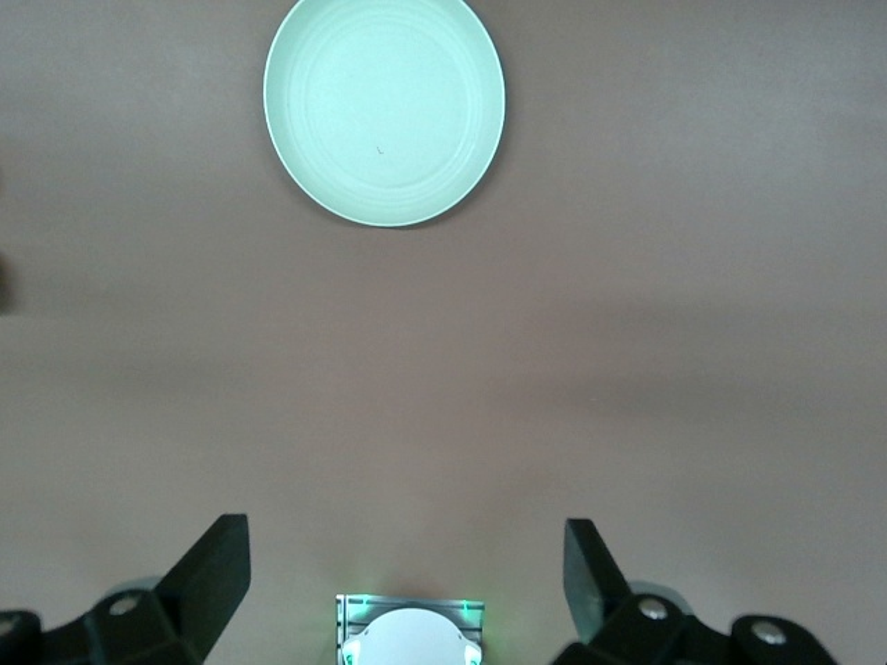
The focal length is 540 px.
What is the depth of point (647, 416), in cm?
62.5
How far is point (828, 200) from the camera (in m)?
0.551
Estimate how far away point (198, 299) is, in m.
0.584
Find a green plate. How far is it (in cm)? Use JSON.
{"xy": [385, 89], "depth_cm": 51.7}
